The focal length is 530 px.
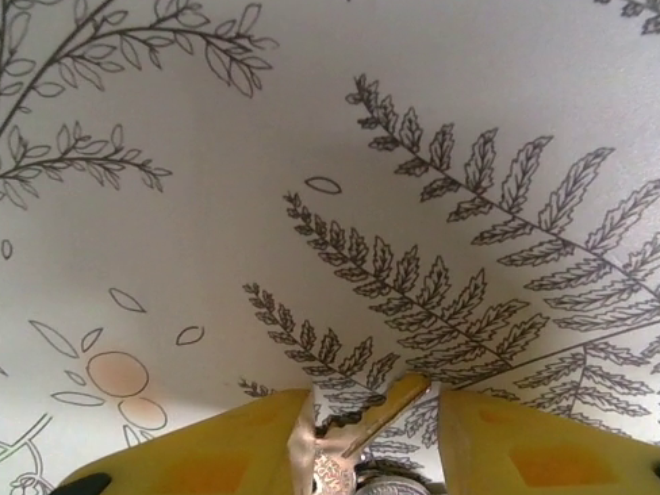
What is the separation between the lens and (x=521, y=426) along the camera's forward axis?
0.243ft

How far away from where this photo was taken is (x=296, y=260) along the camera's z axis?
0.083 m

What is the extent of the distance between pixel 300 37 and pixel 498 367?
0.059 meters

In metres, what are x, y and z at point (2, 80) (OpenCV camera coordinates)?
(-0.048, -0.024, 0.079)

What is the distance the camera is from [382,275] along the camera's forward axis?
0.081 metres

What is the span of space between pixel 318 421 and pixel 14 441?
70 mm

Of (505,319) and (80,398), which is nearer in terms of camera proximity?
(505,319)

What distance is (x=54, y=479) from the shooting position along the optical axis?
12.5 centimetres

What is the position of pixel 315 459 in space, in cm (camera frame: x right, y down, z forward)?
(-0.2, 4.0, 10.1)

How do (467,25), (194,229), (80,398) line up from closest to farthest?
(467,25)
(194,229)
(80,398)

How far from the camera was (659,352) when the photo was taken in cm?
7.7

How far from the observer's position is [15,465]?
0.410ft

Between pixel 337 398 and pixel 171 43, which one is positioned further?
pixel 337 398

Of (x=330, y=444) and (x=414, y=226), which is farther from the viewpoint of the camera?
(x=330, y=444)

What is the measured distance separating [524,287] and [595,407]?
2.6cm

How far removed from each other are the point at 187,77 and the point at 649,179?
63mm

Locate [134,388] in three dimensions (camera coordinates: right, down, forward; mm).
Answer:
(-37, 27, 105)

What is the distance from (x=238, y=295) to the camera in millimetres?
89

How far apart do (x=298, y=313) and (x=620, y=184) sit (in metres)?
0.052

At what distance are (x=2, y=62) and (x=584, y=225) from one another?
86 millimetres

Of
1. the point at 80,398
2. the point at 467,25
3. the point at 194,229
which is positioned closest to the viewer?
the point at 467,25

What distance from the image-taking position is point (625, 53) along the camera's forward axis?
0.194ft

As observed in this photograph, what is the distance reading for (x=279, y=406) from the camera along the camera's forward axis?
0.085m
